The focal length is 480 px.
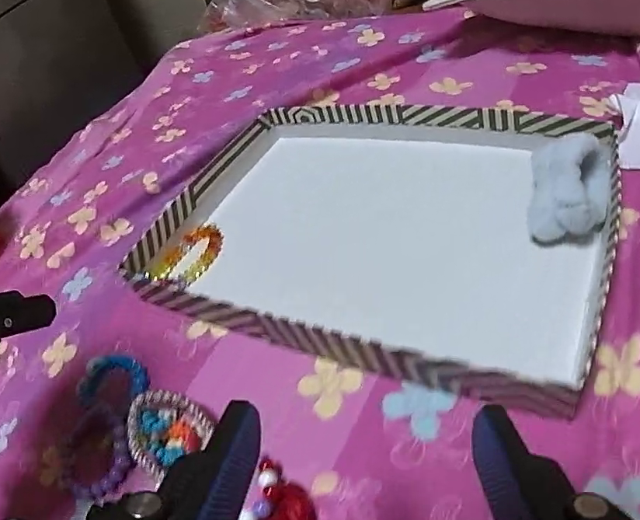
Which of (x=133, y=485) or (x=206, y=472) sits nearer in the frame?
(x=206, y=472)

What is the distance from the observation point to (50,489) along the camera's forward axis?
26.7cm

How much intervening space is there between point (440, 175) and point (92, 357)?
1.032 feet

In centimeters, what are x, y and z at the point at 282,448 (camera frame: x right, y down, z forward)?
(-2.2, 10.2, 24.4)

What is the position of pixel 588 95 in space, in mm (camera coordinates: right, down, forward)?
(261, -168, 397)

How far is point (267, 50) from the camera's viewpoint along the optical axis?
76.4cm

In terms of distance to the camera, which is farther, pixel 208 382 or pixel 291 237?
pixel 291 237

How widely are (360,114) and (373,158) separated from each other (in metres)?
0.047

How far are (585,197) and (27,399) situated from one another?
44.5cm

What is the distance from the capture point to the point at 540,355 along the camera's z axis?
23.1 centimetres

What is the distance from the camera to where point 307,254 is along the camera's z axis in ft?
1.137

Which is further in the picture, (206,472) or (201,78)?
(201,78)

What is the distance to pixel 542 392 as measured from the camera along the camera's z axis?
0.191 m

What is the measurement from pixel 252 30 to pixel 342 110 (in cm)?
55.6

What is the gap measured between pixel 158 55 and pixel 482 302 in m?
1.856

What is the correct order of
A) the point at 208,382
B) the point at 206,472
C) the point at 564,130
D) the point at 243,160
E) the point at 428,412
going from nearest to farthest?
the point at 206,472, the point at 428,412, the point at 208,382, the point at 564,130, the point at 243,160

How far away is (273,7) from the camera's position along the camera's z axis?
89.3 centimetres

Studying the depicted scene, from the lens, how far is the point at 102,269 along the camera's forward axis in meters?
0.433

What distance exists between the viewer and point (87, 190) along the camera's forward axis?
591mm

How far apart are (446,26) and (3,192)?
1346mm

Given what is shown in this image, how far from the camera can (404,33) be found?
2.102 feet

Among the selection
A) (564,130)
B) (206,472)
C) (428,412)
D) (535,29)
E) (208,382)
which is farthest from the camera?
(535,29)

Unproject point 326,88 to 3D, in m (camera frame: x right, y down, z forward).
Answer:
(0.005, -0.199, 0.527)
